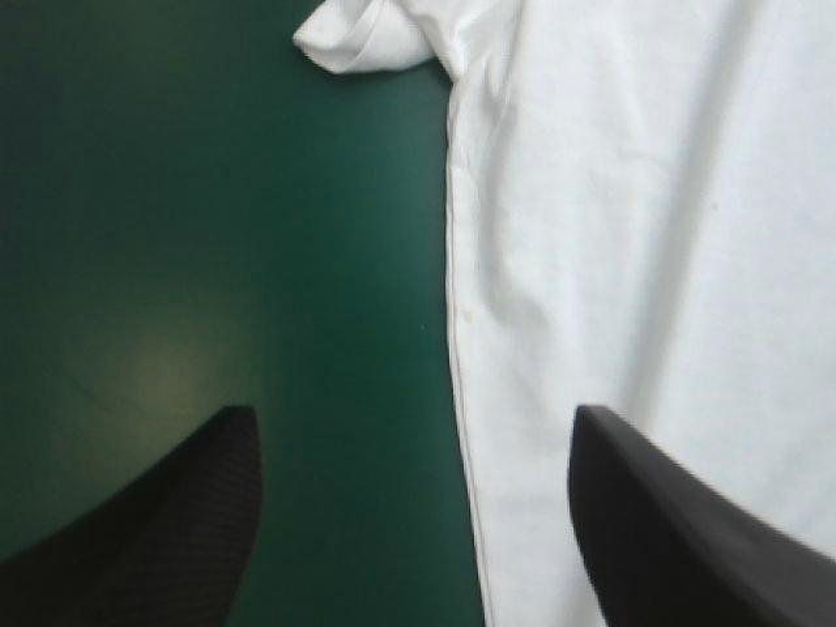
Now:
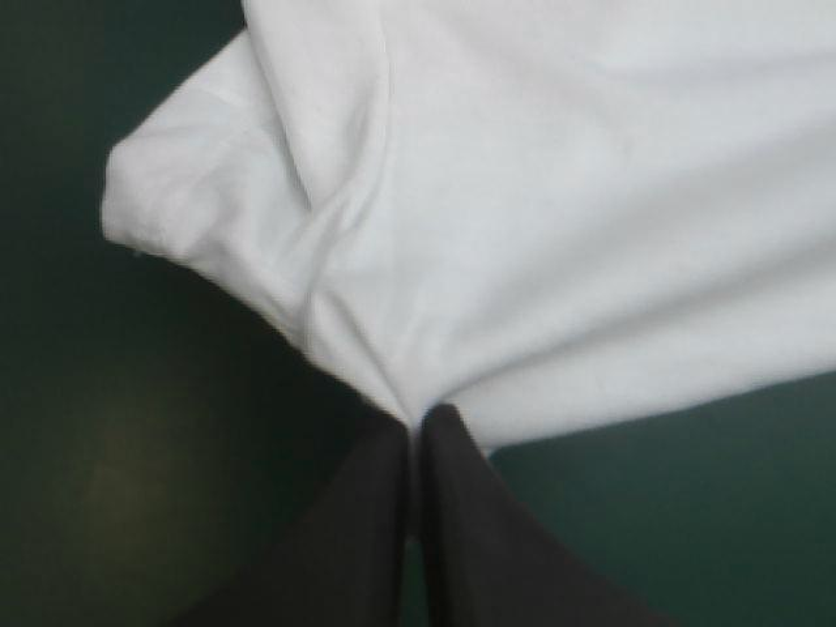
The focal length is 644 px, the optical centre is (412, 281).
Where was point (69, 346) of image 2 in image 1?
[269, 277]
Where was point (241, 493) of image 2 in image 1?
[370, 387]
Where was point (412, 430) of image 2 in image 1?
on the gripper
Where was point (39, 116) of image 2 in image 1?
[263, 120]
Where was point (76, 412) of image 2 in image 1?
[270, 320]
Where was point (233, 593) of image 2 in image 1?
on the gripper
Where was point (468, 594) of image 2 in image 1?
on the gripper
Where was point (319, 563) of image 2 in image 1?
on the gripper
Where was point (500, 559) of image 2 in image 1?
on the gripper
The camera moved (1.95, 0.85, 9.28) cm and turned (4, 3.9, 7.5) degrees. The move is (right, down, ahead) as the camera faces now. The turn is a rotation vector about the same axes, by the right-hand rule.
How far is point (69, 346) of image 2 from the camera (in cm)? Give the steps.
Same point in image 1: (269, 277)
Lens distortion: small
Corrected for the turn = (269, 277) rotated by (-4, -3.9, -7.5) degrees = (226, 344)
Parallax in x = 226 - 69 = 157 px
Pixels from centre = 226 - 412 = -186 px
Depth = (focal length · move right - pixels from centre · move ahead) / parallax = (644 · 1.95 - (-186) · 9.28) / 157 = (1255.8 - (-1726.08)) / 157 = 2981.88 / 157 = 19.0 cm
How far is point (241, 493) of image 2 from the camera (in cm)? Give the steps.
Same point in image 1: (370, 387)
Lens distortion: small
Corrected for the turn = (370, 387) rotated by (-4, -3.9, -7.5) degrees = (342, 442)
Parallax in x = 342 - 241 = 101 px
Pixels from centre = 342 - 412 = -70 px
Depth = (focal length · move right - pixels from centre · move ahead) / parallax = (644 · 1.95 - (-70) · 9.28) / 101 = (1255.8 - (-649.6)) / 101 = 1905.4 / 101 = 18.9 cm
